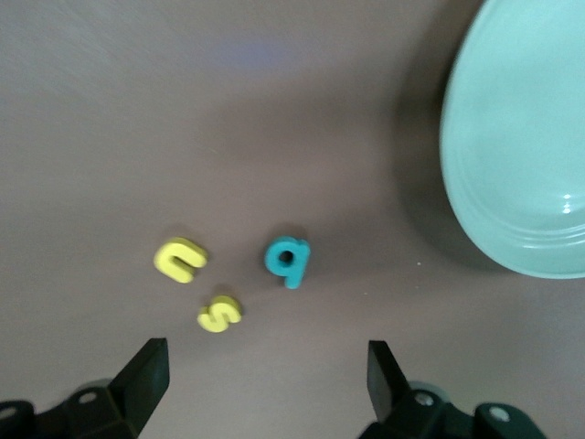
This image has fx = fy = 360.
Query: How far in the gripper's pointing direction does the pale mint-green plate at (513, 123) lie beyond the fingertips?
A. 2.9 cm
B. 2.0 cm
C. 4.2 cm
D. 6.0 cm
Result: C
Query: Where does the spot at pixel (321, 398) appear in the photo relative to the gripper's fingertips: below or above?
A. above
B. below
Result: B
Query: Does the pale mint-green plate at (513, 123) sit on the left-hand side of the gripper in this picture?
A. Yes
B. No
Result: B
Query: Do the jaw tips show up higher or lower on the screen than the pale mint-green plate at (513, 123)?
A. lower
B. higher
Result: A
